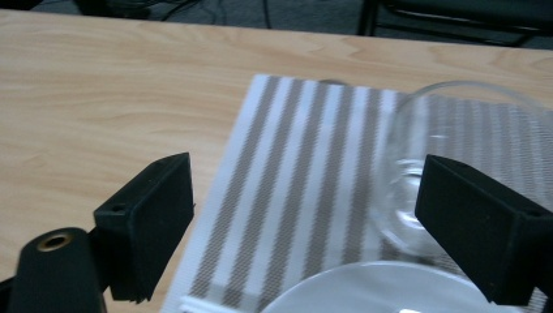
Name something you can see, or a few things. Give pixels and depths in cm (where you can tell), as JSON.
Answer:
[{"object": "placemat", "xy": [307, 162], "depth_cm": 21.9}, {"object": "clear glass", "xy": [424, 137]}]

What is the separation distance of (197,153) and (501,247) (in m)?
0.21

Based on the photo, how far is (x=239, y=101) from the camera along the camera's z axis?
25.6 centimetres

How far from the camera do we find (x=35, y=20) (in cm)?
35.9

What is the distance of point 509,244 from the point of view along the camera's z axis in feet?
0.21

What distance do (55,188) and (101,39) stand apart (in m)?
0.19

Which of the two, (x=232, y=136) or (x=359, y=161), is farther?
(x=232, y=136)

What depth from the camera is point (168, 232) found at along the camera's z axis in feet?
0.26

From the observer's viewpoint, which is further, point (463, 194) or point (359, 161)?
point (359, 161)

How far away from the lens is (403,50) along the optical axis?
0.26m

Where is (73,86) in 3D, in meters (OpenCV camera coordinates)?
(-0.209, -0.072, 0.291)

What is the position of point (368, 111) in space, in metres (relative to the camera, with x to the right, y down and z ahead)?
(0.077, -0.037, 0.235)

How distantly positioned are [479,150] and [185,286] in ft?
0.75

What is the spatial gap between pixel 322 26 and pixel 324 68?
1027mm

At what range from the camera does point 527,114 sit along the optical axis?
21.7 cm

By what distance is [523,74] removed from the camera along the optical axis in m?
0.23

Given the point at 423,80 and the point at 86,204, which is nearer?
the point at 86,204

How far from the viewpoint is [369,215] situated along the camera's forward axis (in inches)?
7.64
